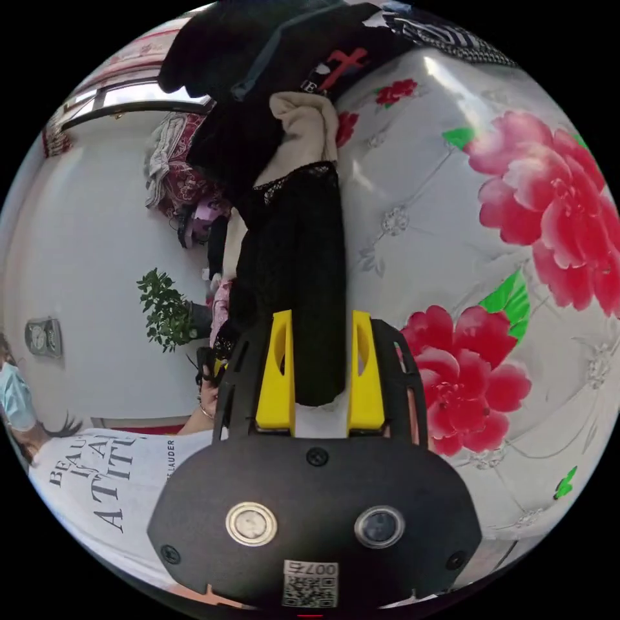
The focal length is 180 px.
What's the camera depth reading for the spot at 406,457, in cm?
4.2
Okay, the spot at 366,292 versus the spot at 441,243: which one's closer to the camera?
spot at 441,243
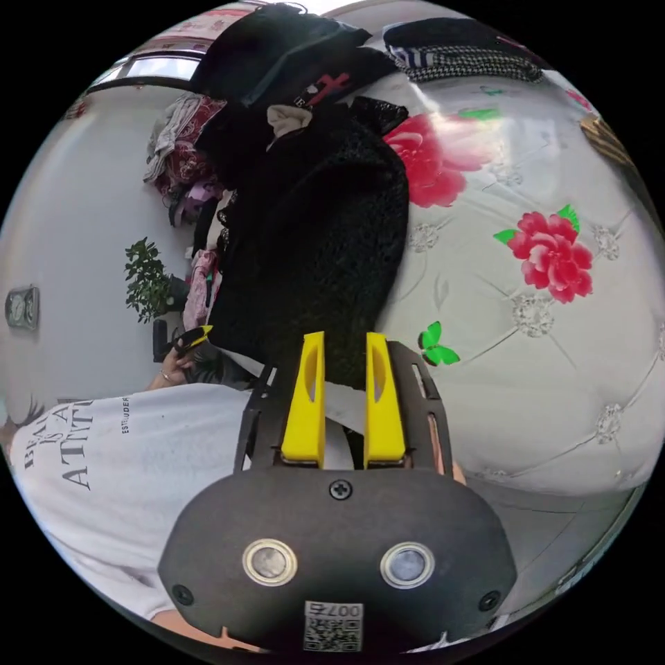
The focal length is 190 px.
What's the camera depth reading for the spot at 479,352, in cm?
13.3
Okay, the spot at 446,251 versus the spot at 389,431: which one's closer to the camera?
spot at 389,431
